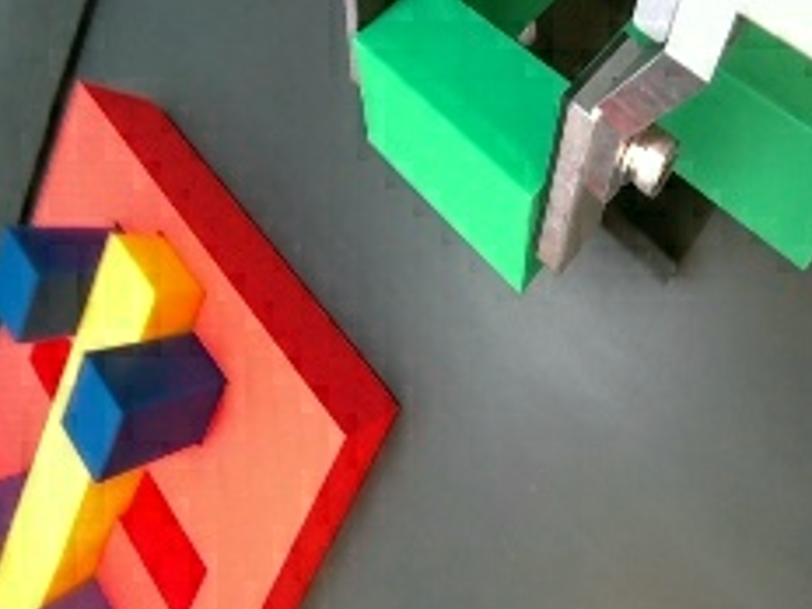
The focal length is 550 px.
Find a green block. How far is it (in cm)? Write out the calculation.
Position in the image: (463, 113)
Opposite edges: (359, 39), (546, 69)
Size in the image = √((546 - 359)² + (69 - 39)²) = 189 px
True size ≈ 5.3 cm
Depth = focal length × true size / size in the image = 550 × 5.3 / 189 = 15.4 cm
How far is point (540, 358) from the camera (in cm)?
25.9
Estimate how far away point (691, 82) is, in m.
0.101
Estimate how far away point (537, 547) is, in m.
0.259
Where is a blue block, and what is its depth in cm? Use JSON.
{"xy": [131, 404], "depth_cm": 22.6}
